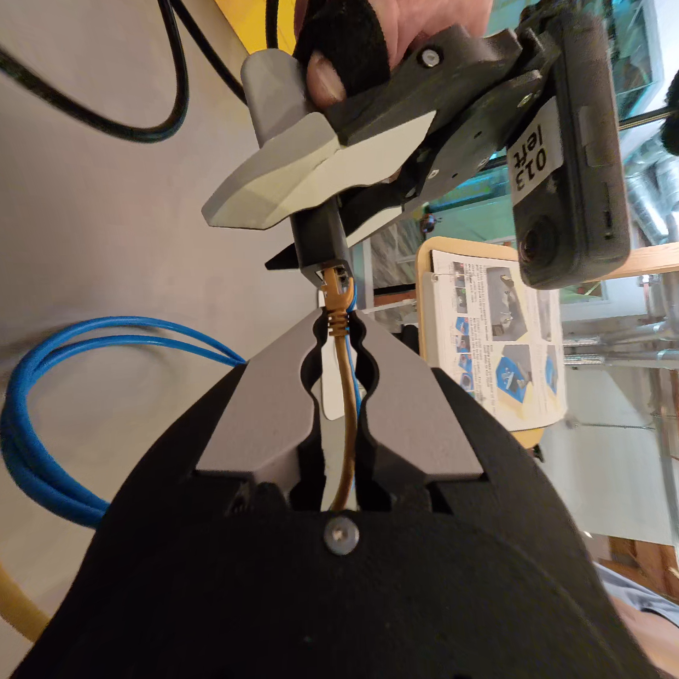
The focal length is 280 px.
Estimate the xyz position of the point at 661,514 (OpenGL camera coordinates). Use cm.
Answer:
(384.8, -208.4, -340.1)

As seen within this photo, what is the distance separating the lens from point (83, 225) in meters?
0.178

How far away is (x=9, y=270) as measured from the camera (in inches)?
5.82

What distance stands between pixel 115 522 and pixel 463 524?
0.214 ft

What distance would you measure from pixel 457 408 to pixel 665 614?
116.1 centimetres

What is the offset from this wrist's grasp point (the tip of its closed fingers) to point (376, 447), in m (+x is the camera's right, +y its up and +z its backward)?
(0.009, -0.041, 0.083)

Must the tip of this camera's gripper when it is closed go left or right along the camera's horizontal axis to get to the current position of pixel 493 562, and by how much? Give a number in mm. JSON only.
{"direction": "right", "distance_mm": 25}

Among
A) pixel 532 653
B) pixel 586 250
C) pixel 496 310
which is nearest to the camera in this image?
pixel 532 653

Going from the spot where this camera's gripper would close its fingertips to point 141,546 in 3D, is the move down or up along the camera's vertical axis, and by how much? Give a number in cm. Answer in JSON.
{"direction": "down", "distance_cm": 5.2}

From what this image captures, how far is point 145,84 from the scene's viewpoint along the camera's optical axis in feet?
0.733

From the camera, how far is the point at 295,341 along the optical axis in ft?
0.349

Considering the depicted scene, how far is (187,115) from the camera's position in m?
0.257

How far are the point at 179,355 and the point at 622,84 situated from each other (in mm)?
5225

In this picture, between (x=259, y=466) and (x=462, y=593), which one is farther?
(x=259, y=466)

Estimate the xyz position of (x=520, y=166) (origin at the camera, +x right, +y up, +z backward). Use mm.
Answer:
(93, 89, -146)

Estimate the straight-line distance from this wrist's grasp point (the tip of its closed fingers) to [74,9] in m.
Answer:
0.262

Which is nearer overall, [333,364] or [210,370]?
[210,370]

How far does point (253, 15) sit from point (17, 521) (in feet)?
1.548

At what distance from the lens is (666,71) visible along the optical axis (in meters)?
2.174

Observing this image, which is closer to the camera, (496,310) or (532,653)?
(532,653)

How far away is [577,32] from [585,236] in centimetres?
8.3

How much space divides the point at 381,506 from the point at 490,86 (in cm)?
35.5

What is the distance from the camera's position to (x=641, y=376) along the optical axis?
3550mm

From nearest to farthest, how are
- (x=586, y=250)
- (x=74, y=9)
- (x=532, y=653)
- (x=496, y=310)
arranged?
1. (x=532, y=653)
2. (x=586, y=250)
3. (x=74, y=9)
4. (x=496, y=310)

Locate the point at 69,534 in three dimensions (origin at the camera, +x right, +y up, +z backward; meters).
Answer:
(-0.152, -0.110, -0.160)

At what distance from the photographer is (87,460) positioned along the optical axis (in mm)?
170

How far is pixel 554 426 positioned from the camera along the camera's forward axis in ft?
12.829
